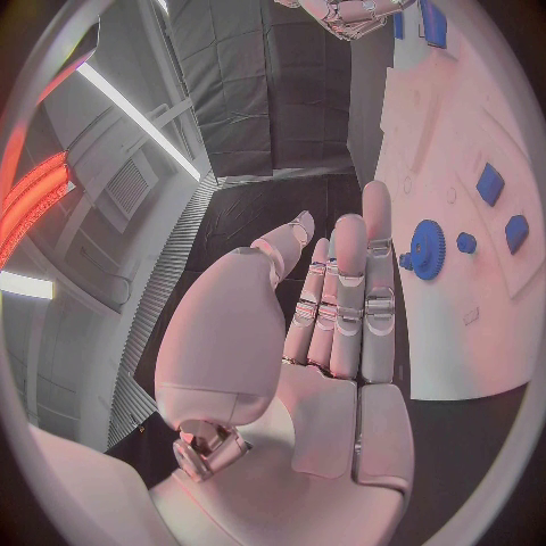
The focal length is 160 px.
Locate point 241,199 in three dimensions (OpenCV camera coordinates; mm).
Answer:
(-270, -473, 1150)

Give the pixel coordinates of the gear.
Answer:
(427, 249)

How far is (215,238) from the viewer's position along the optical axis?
1032mm

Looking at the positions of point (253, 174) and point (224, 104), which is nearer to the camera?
point (224, 104)

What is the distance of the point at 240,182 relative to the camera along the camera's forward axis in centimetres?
126.9

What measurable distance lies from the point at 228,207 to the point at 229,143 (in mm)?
415

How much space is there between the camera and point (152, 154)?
139.5cm

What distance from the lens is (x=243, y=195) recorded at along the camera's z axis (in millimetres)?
1168

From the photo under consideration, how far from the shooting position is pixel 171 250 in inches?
44.65

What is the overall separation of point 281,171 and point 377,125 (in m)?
1.048

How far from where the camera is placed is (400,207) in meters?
0.197

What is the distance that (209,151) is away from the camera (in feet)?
3.535

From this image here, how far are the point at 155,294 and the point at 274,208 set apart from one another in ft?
3.400

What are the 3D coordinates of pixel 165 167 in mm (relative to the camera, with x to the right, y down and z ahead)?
(-1530, -1185, 1636)

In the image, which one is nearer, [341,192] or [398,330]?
[398,330]

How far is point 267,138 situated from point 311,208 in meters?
0.540

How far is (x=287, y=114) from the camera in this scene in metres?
0.818

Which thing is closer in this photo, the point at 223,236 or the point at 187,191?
the point at 223,236
